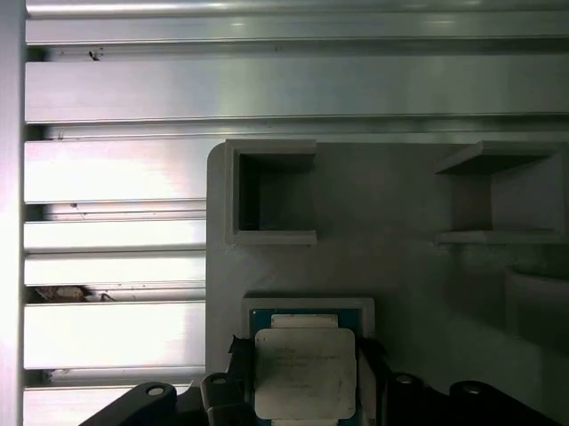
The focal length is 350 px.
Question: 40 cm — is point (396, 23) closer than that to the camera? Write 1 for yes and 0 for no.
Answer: 1

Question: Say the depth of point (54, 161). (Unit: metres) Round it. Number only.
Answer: 0.17

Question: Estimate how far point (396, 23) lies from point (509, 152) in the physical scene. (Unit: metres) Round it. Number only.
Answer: 0.09

